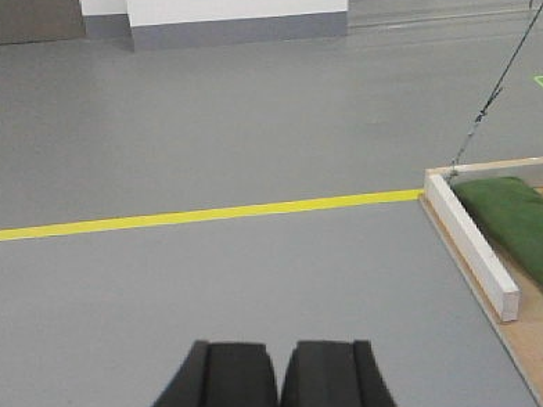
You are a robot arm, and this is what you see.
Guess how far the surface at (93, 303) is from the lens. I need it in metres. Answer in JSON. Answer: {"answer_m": 1.55}
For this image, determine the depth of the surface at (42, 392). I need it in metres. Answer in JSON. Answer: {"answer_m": 1.32}
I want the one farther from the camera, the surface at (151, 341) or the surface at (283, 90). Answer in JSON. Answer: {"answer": "surface at (283, 90)"}
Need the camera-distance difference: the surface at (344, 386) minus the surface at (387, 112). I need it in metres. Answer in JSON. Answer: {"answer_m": -2.22}
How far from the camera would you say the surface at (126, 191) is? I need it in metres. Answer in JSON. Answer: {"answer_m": 1.98}
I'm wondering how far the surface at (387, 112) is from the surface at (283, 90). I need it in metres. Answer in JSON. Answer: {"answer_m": 0.43}
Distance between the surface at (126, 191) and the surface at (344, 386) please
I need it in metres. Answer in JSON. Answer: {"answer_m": 1.91}
